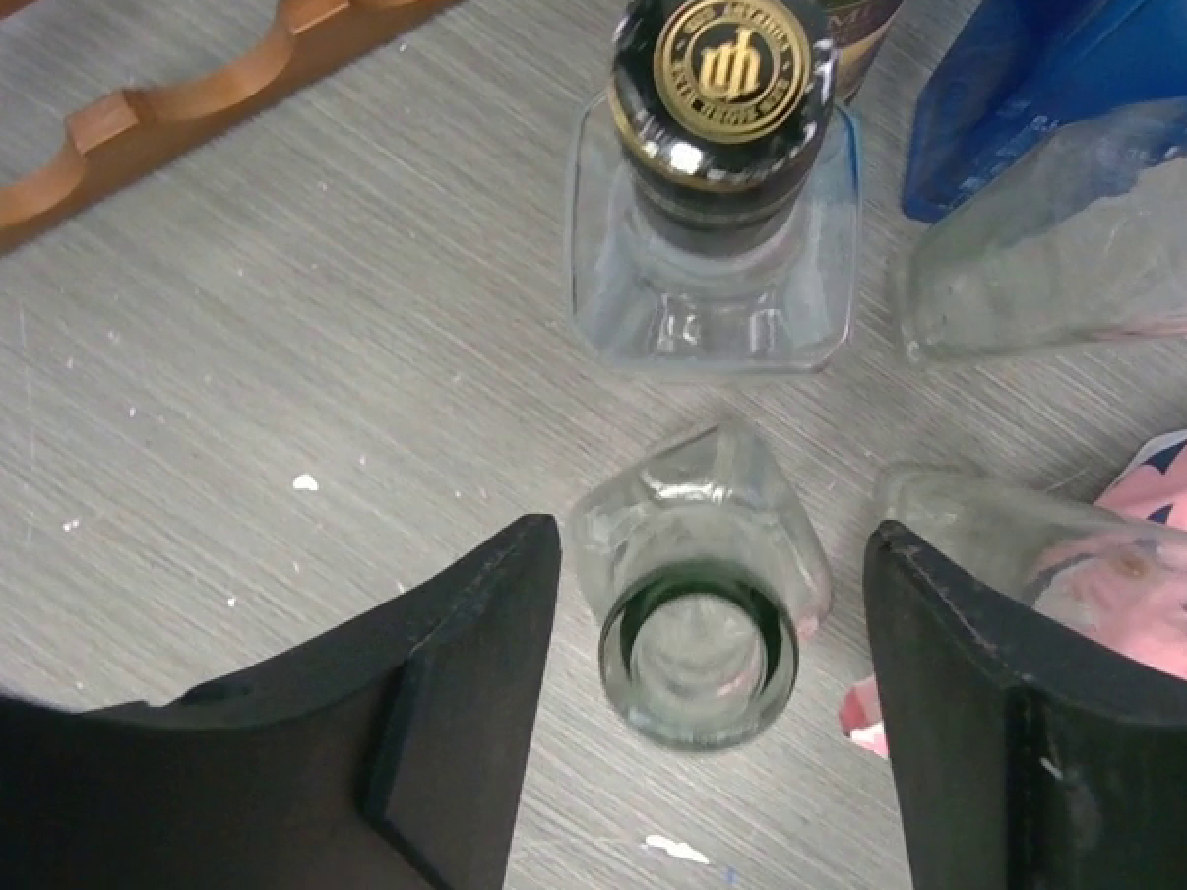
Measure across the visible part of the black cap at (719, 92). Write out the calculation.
Real span: about 2.6 cm
Endpoints: (611, 92), (831, 92)
Span in pixels = 831 - 611 = 220 px
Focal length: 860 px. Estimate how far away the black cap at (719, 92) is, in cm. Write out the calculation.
Distance from the camera = focal length * real span / span in pixels = 860 * 2.6 / 220 = 10.2 cm
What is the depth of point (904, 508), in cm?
37.0
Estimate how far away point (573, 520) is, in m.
0.380
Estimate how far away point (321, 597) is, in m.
0.379
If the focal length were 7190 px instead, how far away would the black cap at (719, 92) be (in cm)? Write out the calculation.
Distance from the camera = focal length * real span / span in pixels = 7190 * 2.6 / 220 = 85.0 cm
